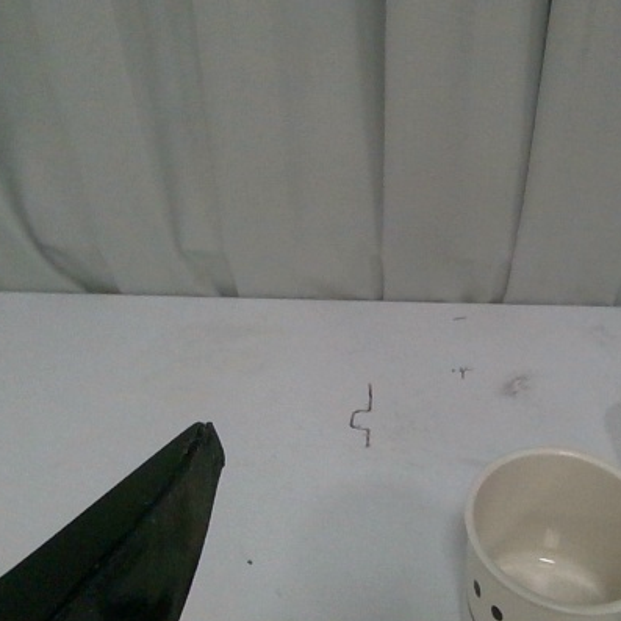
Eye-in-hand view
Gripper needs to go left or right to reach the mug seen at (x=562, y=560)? right
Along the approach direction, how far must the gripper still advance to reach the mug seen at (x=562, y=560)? ~17.0 cm
